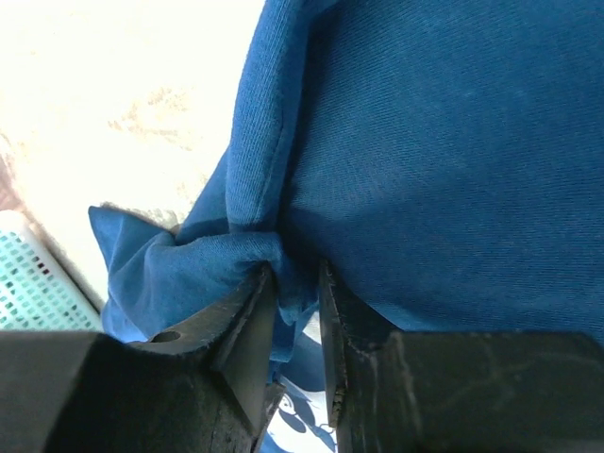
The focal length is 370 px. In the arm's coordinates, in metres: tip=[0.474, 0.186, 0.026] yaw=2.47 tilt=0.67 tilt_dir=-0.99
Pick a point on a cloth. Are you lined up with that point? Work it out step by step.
Cloth: pixel (416, 145)
Where the gripper would land, going straight down: (296, 270)
Error right in the picture ~ 0.038 m
Error up in the picture ~ 0.063 m
Picture right, in the arm's axes = (cos(yaw), sin(yaw)) = (cos(2.47), sin(2.47)) = (-0.783, 0.622)
Picture up, in the arm's axes = (-sin(yaw), cos(yaw)) = (-0.622, -0.783)
Move = error right * picture right + error up * picture up = 0.038 * (-0.783, 0.622) + 0.063 * (-0.622, -0.783) = (-0.069, -0.026) m
Target = tip + move = (0.474, 0.186) + (-0.069, -0.026) = (0.405, 0.160) m
Distance to move = sqrt((-0.069)**2 + (-0.026)**2) = 0.074 m
Lined up (within 0.02 m)? 0.074 >= 0.02, so no
